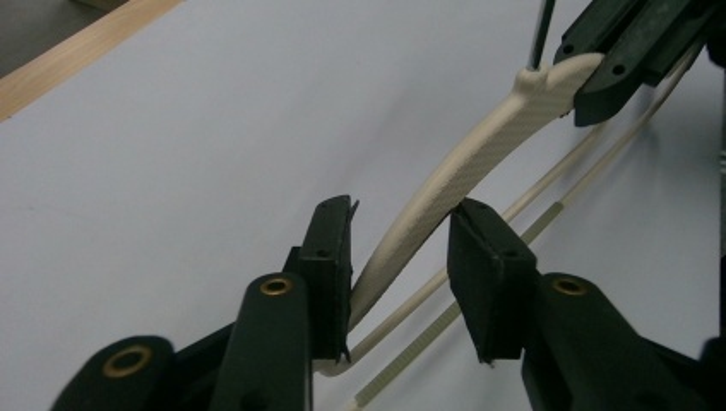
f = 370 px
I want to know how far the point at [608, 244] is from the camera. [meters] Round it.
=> Around 0.22 m.
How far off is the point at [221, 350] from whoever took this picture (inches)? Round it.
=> Around 3 in.
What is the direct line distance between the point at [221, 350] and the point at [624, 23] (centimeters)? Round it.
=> Around 14 cm.
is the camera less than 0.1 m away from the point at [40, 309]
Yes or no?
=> No.
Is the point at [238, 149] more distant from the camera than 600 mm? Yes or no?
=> No.
